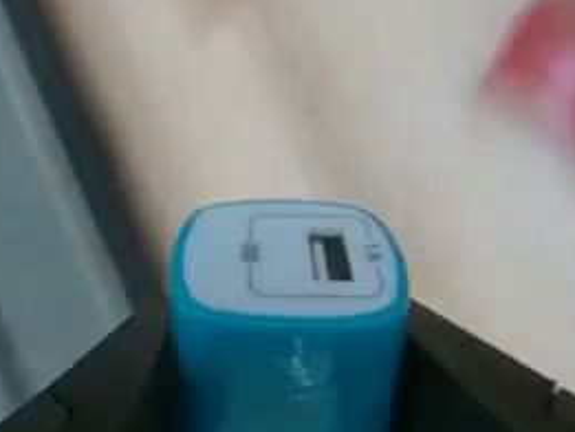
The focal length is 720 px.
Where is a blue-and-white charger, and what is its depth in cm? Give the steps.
Position in the image: (285, 353)
Opposite edges: (179, 365), (399, 365)
Apparent span = 399 - 179 = 220 px
Real span ~ 2.6 cm
Distance = focal length * real span / apparent span = 720 * 2.6 / 220 = 8.5 cm
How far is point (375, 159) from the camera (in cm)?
27.5
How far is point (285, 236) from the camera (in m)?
0.093
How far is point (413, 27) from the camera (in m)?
0.257
